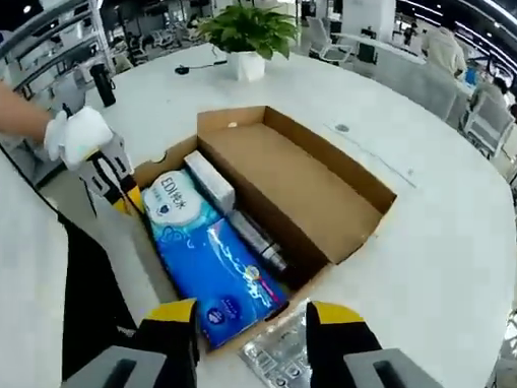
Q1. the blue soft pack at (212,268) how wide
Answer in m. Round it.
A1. 0.10 m

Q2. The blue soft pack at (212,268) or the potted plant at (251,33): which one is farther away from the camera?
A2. The potted plant

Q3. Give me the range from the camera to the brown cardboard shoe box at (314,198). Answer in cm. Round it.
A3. 31 cm

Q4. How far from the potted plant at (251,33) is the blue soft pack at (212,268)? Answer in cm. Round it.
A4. 75 cm

